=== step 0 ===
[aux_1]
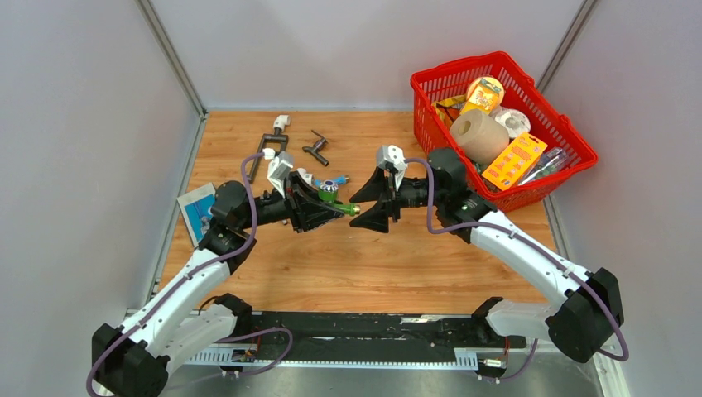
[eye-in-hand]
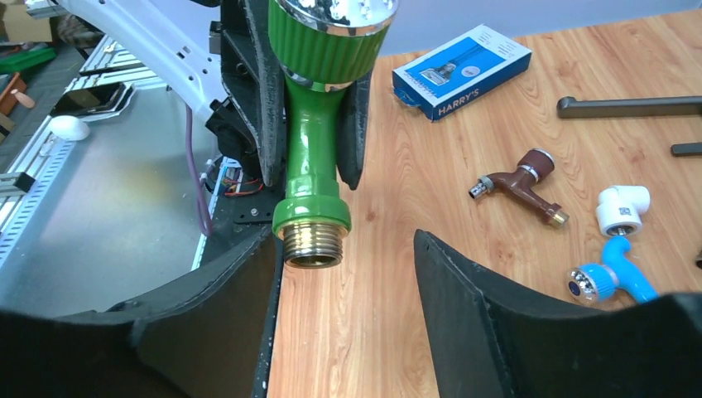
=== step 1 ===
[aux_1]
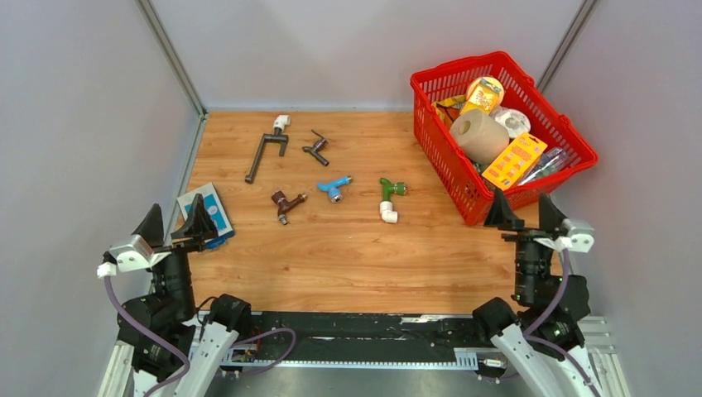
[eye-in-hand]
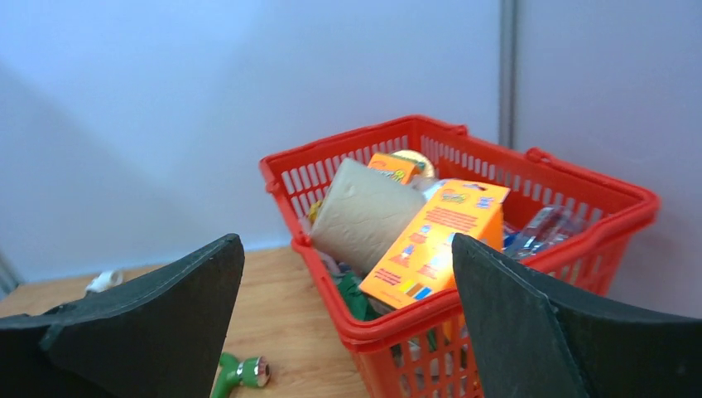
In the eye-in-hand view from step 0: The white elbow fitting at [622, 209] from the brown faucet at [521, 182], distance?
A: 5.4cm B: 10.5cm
B
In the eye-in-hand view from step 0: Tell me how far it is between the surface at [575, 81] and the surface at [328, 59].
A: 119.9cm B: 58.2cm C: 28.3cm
B
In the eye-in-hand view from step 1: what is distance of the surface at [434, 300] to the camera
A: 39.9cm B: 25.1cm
B
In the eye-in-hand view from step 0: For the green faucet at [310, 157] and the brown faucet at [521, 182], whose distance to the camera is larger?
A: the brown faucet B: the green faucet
A
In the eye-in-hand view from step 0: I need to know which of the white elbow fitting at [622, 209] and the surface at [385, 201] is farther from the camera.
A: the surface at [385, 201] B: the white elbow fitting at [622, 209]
A
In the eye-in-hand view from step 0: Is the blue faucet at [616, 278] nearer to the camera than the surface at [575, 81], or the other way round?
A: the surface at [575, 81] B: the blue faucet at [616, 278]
B
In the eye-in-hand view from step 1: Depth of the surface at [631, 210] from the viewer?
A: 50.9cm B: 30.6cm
B
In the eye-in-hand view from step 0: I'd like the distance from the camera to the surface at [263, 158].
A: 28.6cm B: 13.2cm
B
